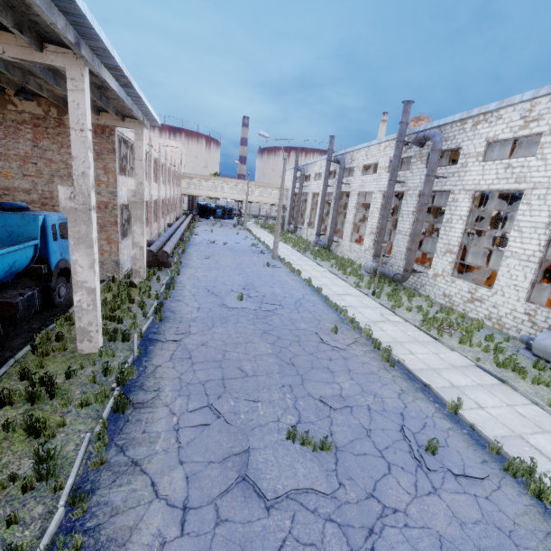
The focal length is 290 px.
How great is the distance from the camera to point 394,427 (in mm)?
7148

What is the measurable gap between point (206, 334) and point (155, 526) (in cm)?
667

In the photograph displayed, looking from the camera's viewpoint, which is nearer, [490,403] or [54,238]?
[490,403]

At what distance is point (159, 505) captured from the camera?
4.75 metres

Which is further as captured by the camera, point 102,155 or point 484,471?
point 102,155

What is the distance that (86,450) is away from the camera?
5.57 meters

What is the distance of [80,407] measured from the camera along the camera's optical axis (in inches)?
261

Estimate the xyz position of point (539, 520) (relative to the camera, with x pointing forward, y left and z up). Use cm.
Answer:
(525, -485, -450)

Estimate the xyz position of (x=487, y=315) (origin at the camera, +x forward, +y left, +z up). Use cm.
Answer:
(1544, -1132, -212)

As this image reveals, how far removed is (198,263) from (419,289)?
1599cm

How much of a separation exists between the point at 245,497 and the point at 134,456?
2.32 metres

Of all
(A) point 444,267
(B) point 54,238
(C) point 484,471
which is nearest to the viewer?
(C) point 484,471

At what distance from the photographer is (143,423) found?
252 inches

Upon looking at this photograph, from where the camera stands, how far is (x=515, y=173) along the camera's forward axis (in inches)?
570

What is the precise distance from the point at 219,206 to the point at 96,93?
170 feet

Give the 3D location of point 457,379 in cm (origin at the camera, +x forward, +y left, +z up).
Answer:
(971, -614, -350)

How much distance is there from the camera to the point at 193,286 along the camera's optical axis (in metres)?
16.2

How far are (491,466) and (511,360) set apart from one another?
6130 mm

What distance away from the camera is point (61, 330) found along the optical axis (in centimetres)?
992

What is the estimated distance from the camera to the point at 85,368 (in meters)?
8.06

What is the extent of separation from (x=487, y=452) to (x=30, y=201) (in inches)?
781

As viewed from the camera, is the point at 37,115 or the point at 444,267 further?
the point at 444,267

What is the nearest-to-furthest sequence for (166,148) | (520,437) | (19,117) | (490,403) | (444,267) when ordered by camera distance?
(520,437), (490,403), (19,117), (444,267), (166,148)
